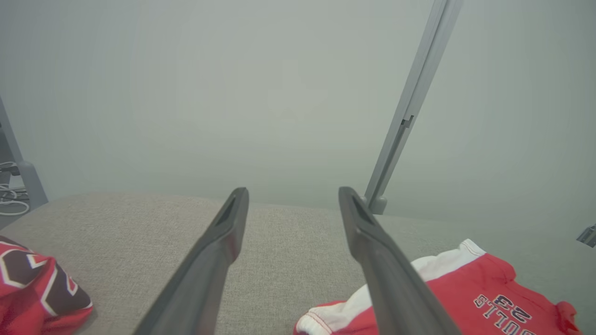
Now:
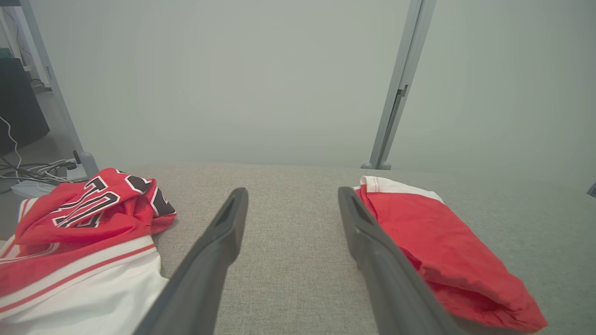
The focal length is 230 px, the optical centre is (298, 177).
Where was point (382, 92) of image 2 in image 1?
[385, 122]
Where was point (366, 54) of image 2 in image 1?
[372, 79]
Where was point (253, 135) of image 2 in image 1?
[234, 158]
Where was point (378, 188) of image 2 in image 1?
hidden
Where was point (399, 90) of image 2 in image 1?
[404, 120]
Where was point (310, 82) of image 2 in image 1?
[306, 104]
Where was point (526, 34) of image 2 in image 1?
[539, 75]
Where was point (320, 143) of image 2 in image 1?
[310, 173]
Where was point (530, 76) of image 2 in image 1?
[538, 119]
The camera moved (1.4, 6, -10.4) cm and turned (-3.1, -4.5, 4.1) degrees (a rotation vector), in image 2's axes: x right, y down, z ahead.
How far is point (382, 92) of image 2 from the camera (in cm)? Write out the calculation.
Same point in image 1: (385, 122)
Lens distortion: small
Without the rotation = (385, 122) rotated by (3.1, 4.5, -4.1) degrees = (403, 99)
Shift in x = 403 − 382 = 21 px
Pixels from centre = 403 − 298 = 105 px
Depth = (focal length × move right − pixels from centre × move ahead) ÷ shift = (230 × 1.4 − 105 × (-10.4)) ÷ 21 = (322 − (-1092)) ÷ 21 = 1414 ÷ 21 = 67.3 cm
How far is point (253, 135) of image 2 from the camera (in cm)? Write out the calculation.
Same point in image 1: (234, 158)
Lens distortion: small
Without the rotation = (234, 158) rotated by (3.1, 4.5, -4.1) degrees = (251, 150)
Shift in y = 150 − 135 = 15 px
Pixels from centre = 150 − 177 = -27 px
Depth = (focal length × move down − pixels from centre × move ahead) ÷ shift = (230 × 6 − (-27) × (-10.4)) ÷ 15 = (1380 − 280.8) ÷ 15 = 1099.2 ÷ 15 = 73.3 cm
